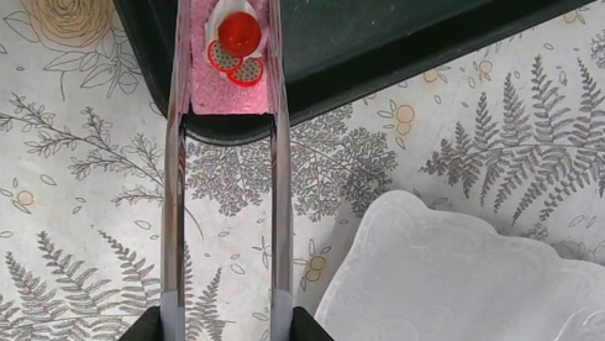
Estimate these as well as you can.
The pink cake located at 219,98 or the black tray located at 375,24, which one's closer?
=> the pink cake
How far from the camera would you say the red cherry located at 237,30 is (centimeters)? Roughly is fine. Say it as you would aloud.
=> sixteen centimetres
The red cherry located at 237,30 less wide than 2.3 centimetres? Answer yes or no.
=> yes
